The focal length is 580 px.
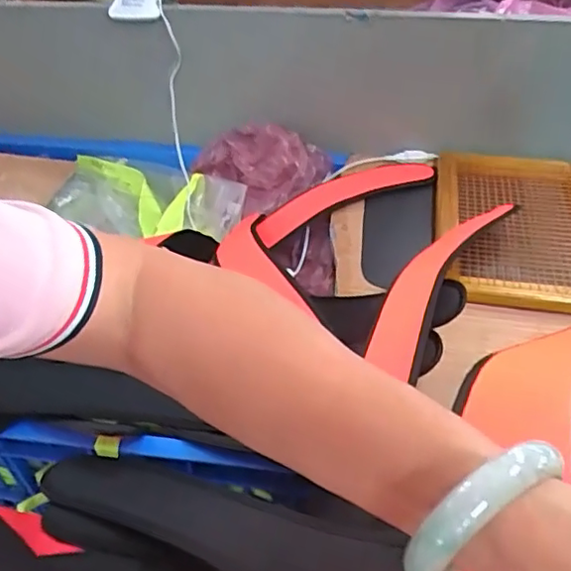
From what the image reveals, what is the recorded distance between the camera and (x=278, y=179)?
97.9 centimetres

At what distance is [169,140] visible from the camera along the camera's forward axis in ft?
3.43

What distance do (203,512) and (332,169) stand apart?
0.62m

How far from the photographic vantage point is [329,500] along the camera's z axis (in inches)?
20.38

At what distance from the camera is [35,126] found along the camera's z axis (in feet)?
3.55

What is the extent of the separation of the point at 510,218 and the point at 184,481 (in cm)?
55.8

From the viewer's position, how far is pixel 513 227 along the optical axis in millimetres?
826

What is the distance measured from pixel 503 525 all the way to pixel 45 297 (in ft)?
0.70

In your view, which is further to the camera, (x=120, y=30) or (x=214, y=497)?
(x=120, y=30)

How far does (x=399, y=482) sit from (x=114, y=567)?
0.41m

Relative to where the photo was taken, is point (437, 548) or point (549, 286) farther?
point (549, 286)

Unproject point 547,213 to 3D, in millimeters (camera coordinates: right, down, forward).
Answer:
(381, -105, 854)

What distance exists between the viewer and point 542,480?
0.21 m

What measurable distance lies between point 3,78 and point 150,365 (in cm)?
97.0

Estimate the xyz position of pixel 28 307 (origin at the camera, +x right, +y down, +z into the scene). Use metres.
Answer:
(-0.117, 0.010, 0.264)

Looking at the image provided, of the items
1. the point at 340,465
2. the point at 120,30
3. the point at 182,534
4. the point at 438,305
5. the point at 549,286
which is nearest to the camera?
the point at 340,465

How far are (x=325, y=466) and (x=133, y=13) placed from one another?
2.927ft

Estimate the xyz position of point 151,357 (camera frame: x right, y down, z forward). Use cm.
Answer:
(-7.0, 3.7, 30.2)

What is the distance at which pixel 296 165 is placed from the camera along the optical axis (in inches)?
38.70

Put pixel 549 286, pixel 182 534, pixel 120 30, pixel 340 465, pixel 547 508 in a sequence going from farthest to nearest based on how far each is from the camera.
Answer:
pixel 120 30 → pixel 549 286 → pixel 182 534 → pixel 340 465 → pixel 547 508

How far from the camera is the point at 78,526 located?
56.8cm

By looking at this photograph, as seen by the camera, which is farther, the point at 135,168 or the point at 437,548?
the point at 135,168

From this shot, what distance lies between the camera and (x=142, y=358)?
0.997ft
